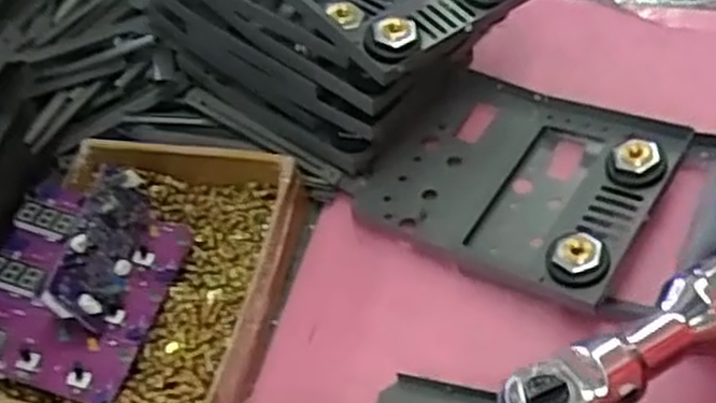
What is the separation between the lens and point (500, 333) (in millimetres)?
553

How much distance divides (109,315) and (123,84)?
0.23 metres

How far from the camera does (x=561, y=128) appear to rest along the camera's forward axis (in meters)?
0.63

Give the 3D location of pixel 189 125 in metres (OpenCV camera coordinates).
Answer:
(-0.132, -0.060, 0.675)

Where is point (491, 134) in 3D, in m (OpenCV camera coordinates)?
(0.097, -0.048, 0.634)

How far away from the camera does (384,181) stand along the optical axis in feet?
2.04

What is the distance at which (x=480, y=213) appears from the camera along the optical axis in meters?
0.60

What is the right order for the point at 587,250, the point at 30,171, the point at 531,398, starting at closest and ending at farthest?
the point at 531,398 < the point at 587,250 < the point at 30,171

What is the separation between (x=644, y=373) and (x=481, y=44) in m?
0.34

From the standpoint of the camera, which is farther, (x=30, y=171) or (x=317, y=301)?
(x=30, y=171)

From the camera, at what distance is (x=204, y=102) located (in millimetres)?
675

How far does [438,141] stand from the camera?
2.088 feet

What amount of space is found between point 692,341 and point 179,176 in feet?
1.29

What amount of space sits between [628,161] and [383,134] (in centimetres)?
17.2

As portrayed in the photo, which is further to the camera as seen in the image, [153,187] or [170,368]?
[153,187]

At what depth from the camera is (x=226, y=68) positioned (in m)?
0.66

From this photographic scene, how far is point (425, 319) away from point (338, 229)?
96 mm

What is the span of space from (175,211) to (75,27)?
245mm

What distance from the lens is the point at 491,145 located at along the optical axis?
63.1cm

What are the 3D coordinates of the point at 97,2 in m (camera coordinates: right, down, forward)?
(-0.239, -0.182, 0.787)

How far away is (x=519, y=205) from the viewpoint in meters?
0.60

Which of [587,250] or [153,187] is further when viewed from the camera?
[153,187]

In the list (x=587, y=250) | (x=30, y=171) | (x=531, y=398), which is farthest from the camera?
(x=30, y=171)
